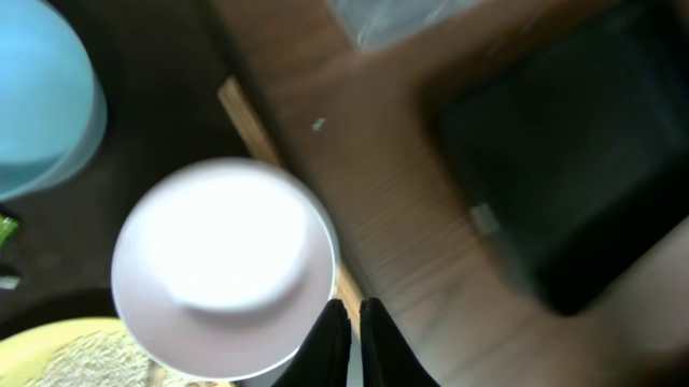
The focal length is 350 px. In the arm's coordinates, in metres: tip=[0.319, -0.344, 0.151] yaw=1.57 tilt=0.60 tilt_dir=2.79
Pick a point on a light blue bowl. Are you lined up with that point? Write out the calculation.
Light blue bowl: at (54, 109)
Spot straight below the gripper: (300, 270)
Offset right in the picture ~ -0.155 m
Offset up in the picture ~ 0.098 m
Picture right, in the arm's axes = (cos(yaw), sin(yaw)) = (cos(1.57), sin(1.57)) = (0.001, 1.000)
Picture up, in the arm's axes = (-sin(yaw), cos(yaw)) = (-1.000, 0.001)
Move = offset right * picture right + offset up * picture up = -0.155 * (0.001, 1.000) + 0.098 * (-1.000, 0.001) = (-0.098, -0.155) m
Goal = tip + move = (0.319, -0.344) + (-0.098, -0.155) = (0.221, -0.499) m
Length of the move = sqrt((-0.098)**2 + (-0.155)**2) = 0.183 m
Lined up (within 0.02 m)? 0.183 >= 0.02, so no
